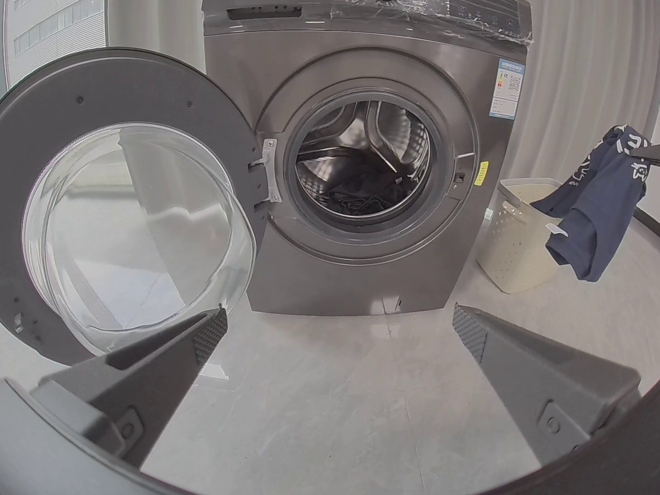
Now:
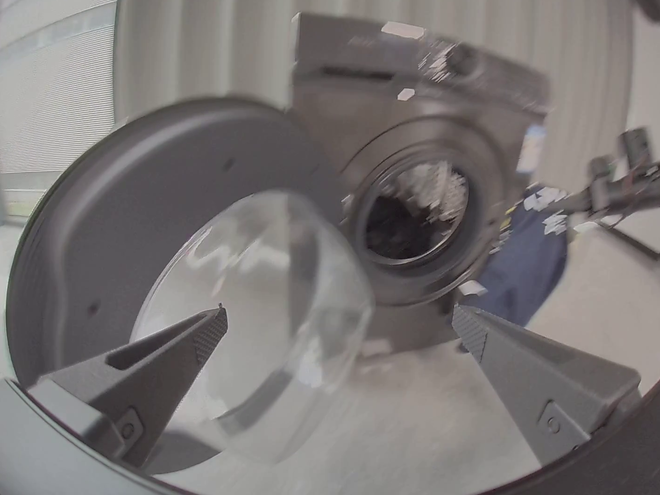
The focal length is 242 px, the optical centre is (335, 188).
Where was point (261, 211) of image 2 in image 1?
[126, 142]
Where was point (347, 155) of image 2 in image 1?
[266, 97]
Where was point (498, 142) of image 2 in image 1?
[457, 78]
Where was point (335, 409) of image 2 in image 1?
[285, 364]
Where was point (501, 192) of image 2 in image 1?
[469, 139]
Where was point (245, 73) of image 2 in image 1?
hidden
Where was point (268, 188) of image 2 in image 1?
[128, 121]
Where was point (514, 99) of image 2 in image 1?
[472, 25]
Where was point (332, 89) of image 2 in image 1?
[242, 32]
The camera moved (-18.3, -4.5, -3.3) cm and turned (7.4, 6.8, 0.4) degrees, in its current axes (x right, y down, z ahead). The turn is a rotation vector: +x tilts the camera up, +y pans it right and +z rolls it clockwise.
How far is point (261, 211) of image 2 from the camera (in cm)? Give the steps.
Match in image 1: (126, 142)
Lens distortion: too large to triangulate
Estimated depth ~ 22.2 cm
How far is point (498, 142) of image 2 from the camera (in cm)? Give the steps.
Match in image 1: (457, 78)
Lens distortion: too large to triangulate
Estimated depth ~ 44.9 cm
